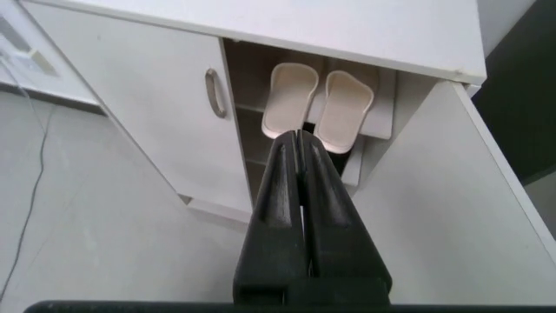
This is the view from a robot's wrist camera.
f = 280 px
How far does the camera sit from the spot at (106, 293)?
Around 0.918 m
